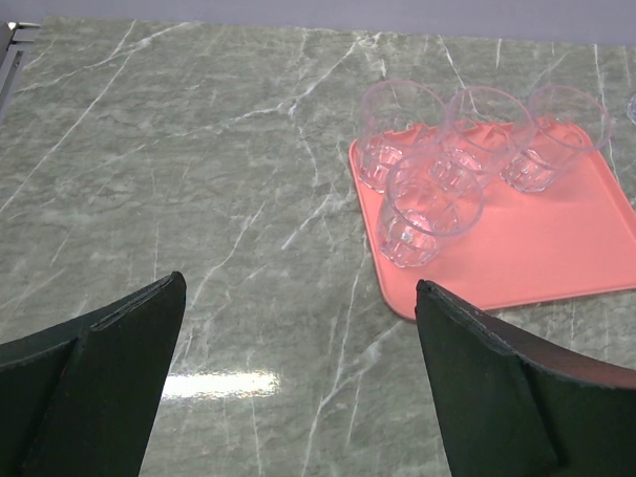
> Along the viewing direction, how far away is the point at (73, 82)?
48.6 cm
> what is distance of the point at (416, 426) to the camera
34.8 cm
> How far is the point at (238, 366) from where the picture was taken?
35.7 cm
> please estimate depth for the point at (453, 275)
41.1 cm
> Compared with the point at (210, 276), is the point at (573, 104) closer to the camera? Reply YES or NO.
NO
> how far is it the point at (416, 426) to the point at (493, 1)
54.6 cm
